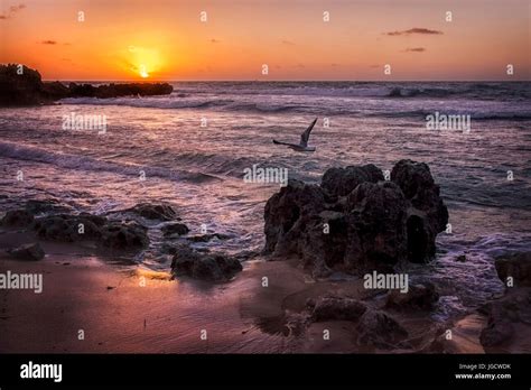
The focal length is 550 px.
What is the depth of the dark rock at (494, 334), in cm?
518.4
